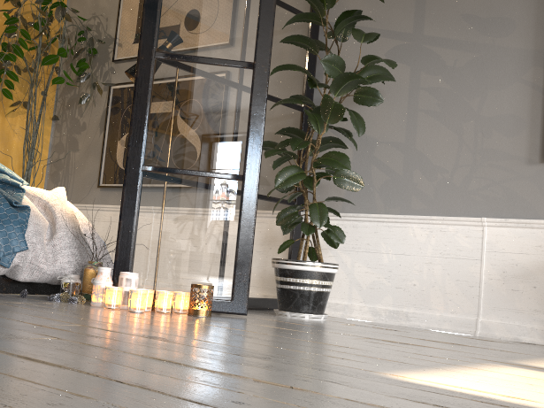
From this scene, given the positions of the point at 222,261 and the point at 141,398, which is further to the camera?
the point at 222,261

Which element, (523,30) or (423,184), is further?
(423,184)

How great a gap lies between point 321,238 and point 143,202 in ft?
4.35

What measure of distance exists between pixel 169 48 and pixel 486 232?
1851 mm

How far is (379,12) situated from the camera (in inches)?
181

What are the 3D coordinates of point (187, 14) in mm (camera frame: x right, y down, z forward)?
(-410, -925, 3793)

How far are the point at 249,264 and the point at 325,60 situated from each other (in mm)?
1041

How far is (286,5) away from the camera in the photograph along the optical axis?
4.60 m

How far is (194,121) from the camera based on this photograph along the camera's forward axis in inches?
148

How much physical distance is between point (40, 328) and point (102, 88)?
4.02 meters

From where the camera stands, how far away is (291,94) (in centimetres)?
467

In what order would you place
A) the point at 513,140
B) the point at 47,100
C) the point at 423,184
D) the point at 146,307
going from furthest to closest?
the point at 47,100 → the point at 423,184 → the point at 513,140 → the point at 146,307

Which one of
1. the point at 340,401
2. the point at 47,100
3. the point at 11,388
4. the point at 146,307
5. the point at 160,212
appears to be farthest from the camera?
the point at 47,100

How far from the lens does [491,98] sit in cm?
409

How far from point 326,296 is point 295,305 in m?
0.18

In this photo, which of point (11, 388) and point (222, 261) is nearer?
point (11, 388)

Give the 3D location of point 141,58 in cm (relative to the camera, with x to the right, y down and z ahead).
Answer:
(-63, -70, 374)

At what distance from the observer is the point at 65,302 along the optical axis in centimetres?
361

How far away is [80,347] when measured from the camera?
2031mm

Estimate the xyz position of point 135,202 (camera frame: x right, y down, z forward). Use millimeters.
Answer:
(-643, -9, 3694)

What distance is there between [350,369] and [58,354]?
2.48 feet

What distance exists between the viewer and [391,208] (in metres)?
4.39

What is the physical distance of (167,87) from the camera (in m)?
3.76
